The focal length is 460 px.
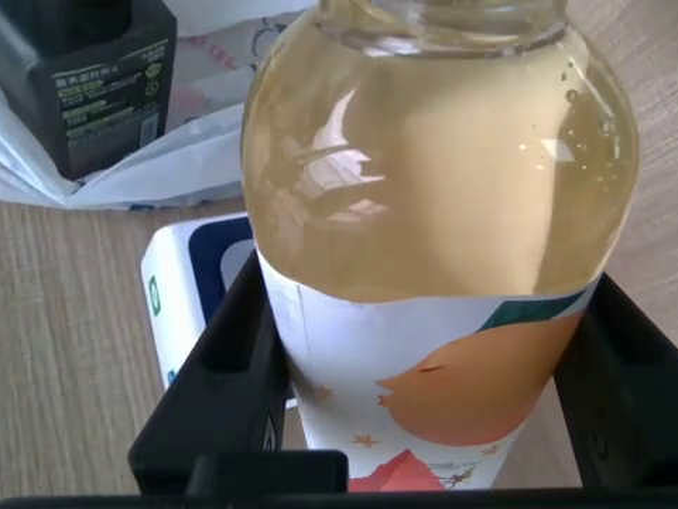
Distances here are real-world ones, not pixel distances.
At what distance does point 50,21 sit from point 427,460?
7.37 inches

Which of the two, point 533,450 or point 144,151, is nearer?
point 144,151

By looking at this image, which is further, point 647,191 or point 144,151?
point 647,191

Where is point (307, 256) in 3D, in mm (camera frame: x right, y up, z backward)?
(-5, 0, -72)

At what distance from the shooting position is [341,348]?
3.03 inches

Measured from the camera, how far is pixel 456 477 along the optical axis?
0.350 ft

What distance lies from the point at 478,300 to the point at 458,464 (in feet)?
0.175

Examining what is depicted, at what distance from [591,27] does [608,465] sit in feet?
1.179

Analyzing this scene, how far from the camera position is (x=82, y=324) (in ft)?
0.757

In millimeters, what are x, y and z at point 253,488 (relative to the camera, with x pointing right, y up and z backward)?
(-11, -30, -60)

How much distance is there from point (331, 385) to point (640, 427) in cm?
5.1

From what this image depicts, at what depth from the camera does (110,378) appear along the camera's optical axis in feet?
0.746

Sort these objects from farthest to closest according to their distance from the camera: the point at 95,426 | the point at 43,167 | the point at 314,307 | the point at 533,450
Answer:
the point at 533,450 → the point at 95,426 → the point at 43,167 → the point at 314,307

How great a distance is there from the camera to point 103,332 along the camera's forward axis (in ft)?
0.764

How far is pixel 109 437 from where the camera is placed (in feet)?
0.717

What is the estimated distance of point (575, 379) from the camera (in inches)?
3.55

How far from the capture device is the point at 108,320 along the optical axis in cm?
23.6

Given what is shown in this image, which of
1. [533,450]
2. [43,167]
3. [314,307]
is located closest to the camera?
[314,307]

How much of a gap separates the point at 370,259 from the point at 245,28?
0.305 metres

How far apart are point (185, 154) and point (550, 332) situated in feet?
0.587

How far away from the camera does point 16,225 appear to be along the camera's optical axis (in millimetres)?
235

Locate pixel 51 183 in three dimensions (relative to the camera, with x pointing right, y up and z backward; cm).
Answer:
(-11.0, 2.8, -18.6)

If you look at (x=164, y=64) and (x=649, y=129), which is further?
(x=649, y=129)
